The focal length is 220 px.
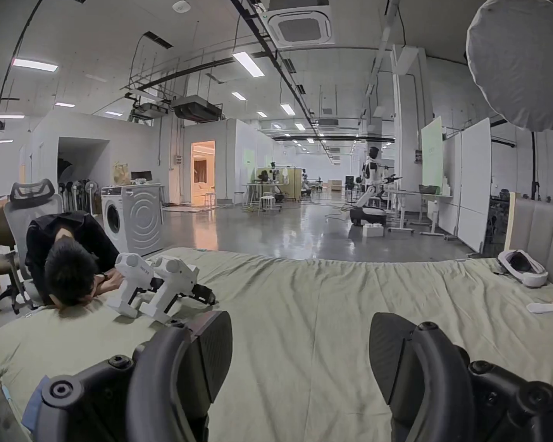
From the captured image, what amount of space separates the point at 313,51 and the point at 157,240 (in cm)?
619.1

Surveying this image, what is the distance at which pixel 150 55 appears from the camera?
424.2 centimetres

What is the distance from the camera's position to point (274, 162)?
731.3 centimetres

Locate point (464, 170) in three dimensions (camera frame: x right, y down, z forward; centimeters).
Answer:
(279.1, -76.6, 242.5)

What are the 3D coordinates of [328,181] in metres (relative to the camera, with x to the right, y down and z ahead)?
(1.625, -1.239, 6.681)

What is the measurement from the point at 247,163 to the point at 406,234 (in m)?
5.52

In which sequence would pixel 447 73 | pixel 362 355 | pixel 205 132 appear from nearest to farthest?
pixel 362 355 < pixel 447 73 < pixel 205 132

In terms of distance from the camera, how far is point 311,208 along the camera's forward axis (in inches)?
238.09

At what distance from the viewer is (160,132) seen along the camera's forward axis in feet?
21.30

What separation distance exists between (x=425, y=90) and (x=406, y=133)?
58.79 inches

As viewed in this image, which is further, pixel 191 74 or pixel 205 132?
pixel 205 132

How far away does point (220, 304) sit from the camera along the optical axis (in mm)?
635

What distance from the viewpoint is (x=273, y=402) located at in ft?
0.98

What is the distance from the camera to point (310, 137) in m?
6.79

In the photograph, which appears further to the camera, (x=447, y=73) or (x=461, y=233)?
(x=447, y=73)

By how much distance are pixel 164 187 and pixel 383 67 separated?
7699mm

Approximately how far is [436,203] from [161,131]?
26.387ft

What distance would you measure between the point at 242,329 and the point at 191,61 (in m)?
6.25

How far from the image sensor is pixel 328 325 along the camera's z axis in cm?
52.5

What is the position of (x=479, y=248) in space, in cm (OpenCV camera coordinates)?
(252.6, 36.2, 194.6)

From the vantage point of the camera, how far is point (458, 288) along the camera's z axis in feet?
1.97

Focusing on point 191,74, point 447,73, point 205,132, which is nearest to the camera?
point 447,73

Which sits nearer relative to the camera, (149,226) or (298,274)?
(298,274)
